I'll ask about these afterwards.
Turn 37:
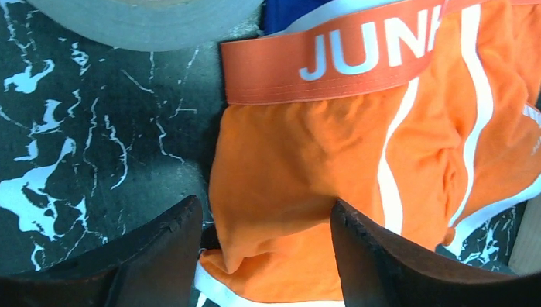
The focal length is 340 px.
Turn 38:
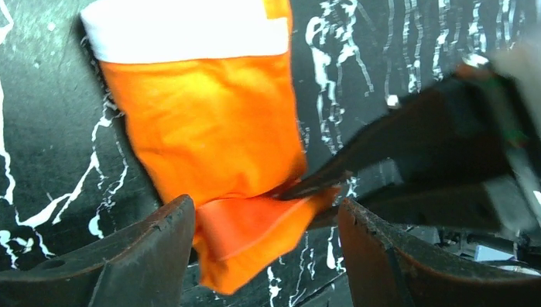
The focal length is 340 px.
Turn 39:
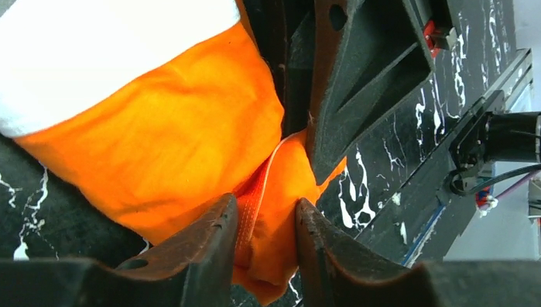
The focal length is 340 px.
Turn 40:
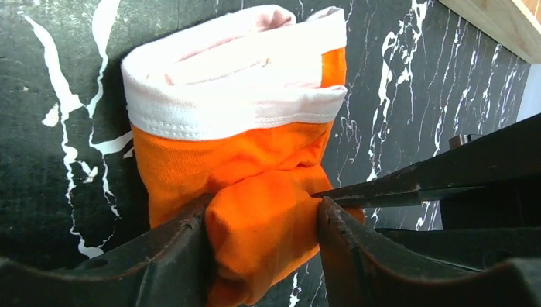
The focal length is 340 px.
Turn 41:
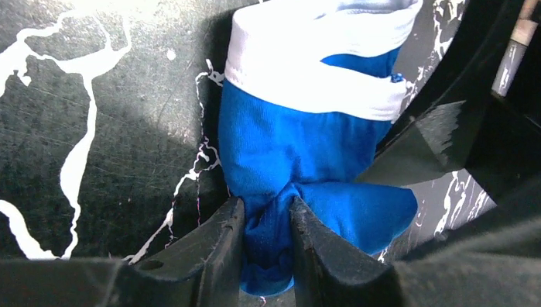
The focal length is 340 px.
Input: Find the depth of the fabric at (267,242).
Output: 13.2 cm.
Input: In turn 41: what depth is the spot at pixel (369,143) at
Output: 15.8 cm.
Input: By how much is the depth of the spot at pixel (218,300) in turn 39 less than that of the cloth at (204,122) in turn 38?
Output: 8.6 cm.
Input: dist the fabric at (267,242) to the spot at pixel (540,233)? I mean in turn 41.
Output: 10.2 cm.
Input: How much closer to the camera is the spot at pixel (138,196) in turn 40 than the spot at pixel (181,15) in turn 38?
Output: 2.0 cm.
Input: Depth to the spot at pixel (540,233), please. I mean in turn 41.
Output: 12.1 cm.
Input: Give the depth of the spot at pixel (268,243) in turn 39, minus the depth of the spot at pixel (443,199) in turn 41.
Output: -20.1 cm.
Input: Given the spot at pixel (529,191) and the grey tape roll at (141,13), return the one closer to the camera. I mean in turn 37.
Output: The grey tape roll at (141,13).
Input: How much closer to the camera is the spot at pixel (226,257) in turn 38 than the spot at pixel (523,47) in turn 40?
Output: 27.4 cm.
